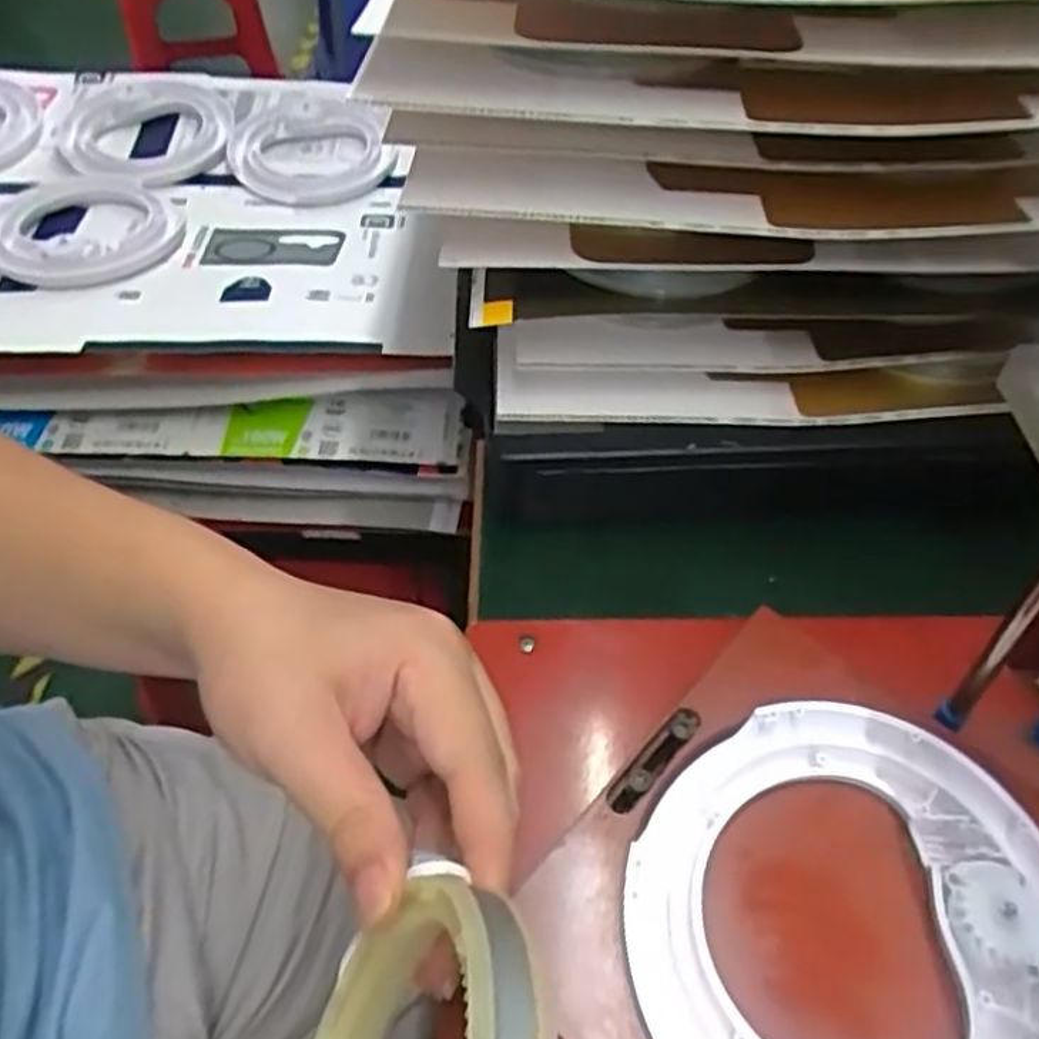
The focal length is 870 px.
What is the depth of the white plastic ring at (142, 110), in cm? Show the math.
Edges: (63, 120), (226, 150)
Real size ≈ 13.6 cm
Size in the image = √((226 - 63)² + (150 - 120)²) = 166 px
Distance from the camera = focal length · real size / size in the image = 870 · 13.6 / 166 = 71.3 cm
